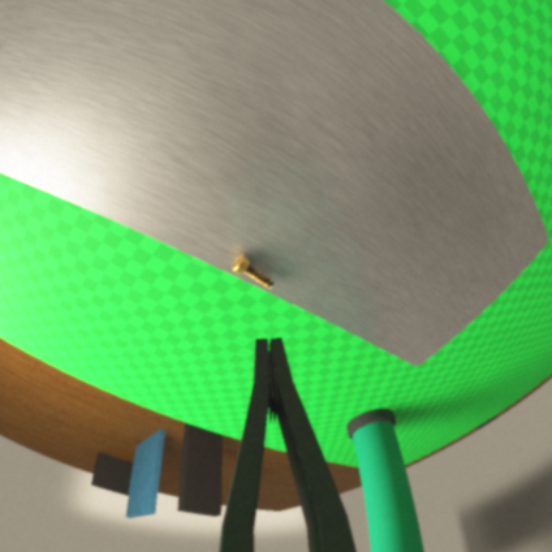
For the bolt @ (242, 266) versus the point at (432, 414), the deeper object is the point at (432, 414).
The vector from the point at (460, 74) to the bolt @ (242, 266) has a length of 25 centimetres.
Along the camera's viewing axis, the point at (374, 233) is 26 centimetres out.
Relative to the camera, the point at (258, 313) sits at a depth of 30 centimetres.
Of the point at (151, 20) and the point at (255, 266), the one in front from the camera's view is the point at (151, 20).
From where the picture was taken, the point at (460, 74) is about 18 centimetres away.
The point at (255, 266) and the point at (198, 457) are 217 centimetres apart.
